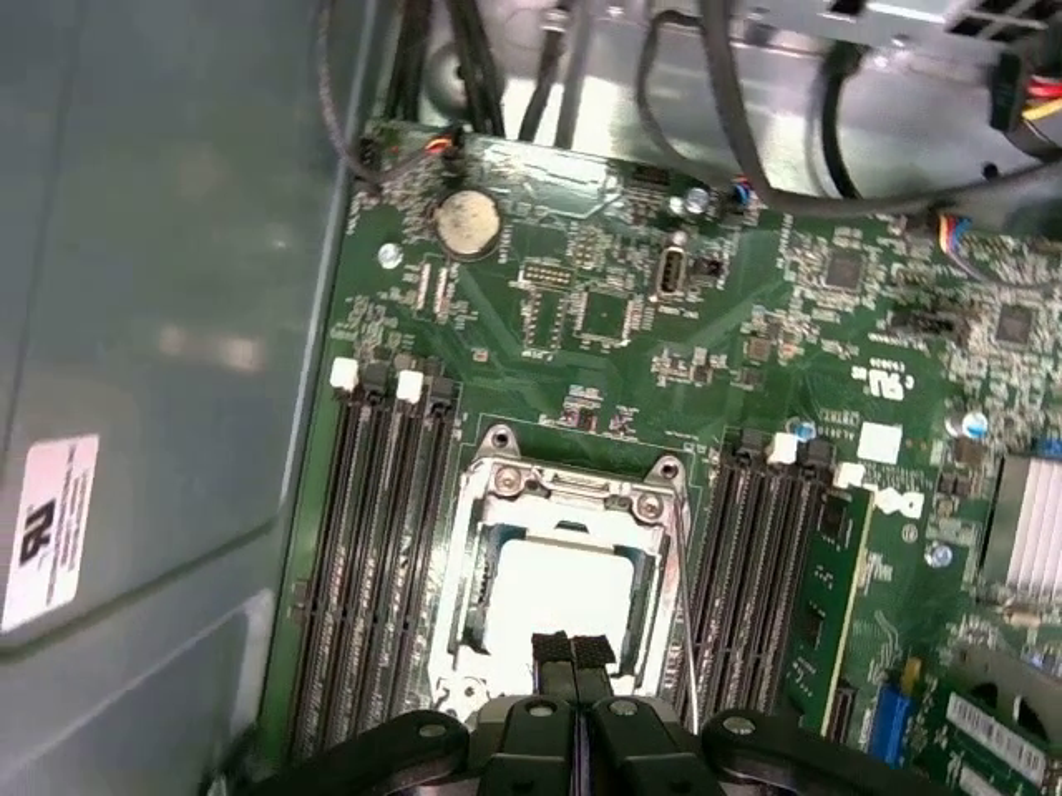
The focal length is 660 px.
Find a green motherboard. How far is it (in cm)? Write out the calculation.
Pixel: (618, 314)
Endpoints: (307, 447), (1003, 479)
Size in the image = sqrt((1003 - 307)^2 + (479 - 447)^2) = 697 px
Actual size: about 22.9 cm
Distance from the camera = focal length * actual size / size in the image = 660 * 22.9 / 697 = 21.7 cm
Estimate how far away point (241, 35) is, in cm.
13.8
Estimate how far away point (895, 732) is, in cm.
20.6
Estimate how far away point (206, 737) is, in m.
0.195
